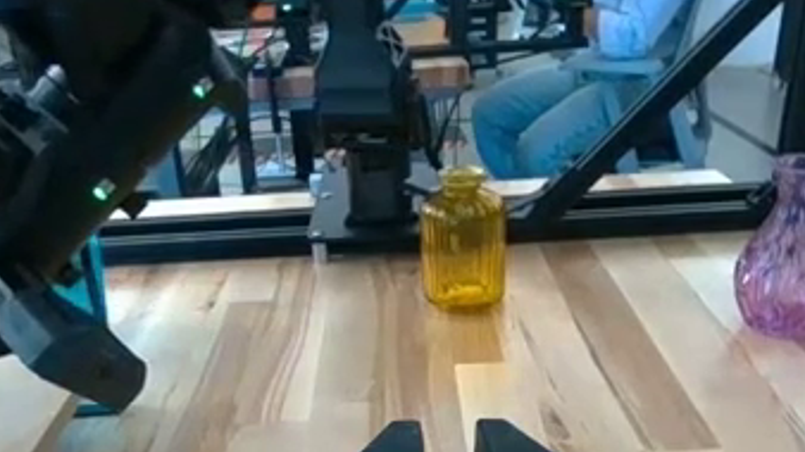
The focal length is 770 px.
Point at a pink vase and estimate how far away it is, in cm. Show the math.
Pixel: (787, 267)
Edge pixels: (785, 158), (785, 336)
Apparent size = 336 − 158 = 178 px
True size ≈ 11.3 cm
Depth = focal length × true size ÷ apparent size = 770 × 11.3 ÷ 178 = 48.9 cm
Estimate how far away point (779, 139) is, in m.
0.640
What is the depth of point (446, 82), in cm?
131.5
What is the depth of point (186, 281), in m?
0.643
